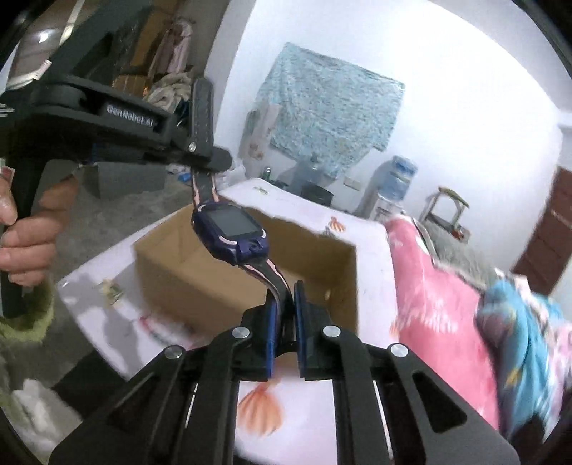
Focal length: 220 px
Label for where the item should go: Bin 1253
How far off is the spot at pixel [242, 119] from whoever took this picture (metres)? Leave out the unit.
1.84
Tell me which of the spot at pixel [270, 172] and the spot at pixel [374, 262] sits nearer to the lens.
spot at pixel [374, 262]
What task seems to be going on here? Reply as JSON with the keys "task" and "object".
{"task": "handling an object near an open cardboard box", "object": "dark watch-like item with a striped strap"}
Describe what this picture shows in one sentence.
Black gripper fingers hold a dark watch-like object with a striped strap in front of an open cardboard box on a table with a white patterned cover, while a hand holds another black device at the left.
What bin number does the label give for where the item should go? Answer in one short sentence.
The item should go in bin 1253.
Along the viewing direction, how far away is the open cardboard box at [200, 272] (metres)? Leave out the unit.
0.36
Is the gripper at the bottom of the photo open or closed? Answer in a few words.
Closed on a strap.
